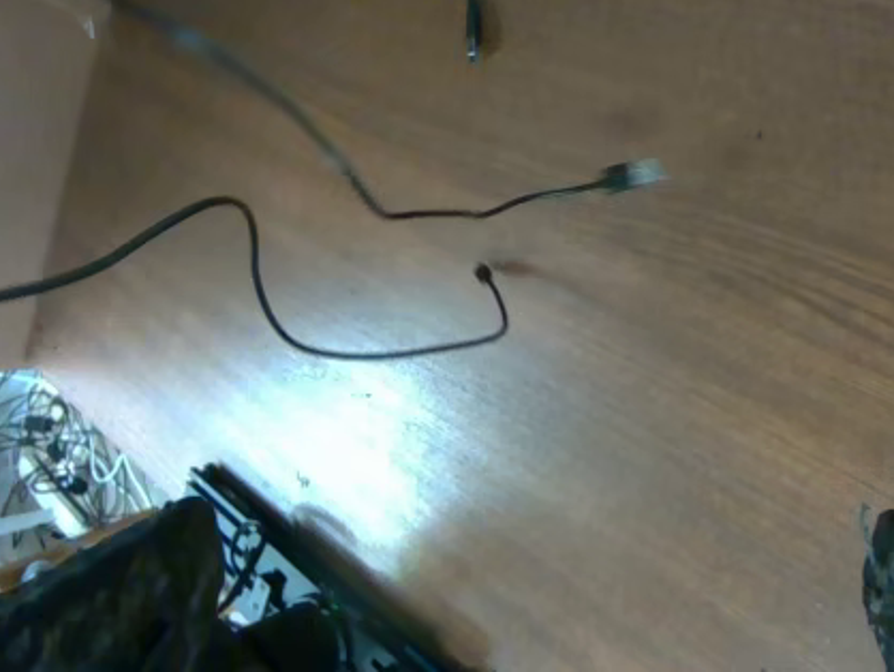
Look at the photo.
From the end effector fingertips to the plug at <629, 176> it is 36 centimeters.
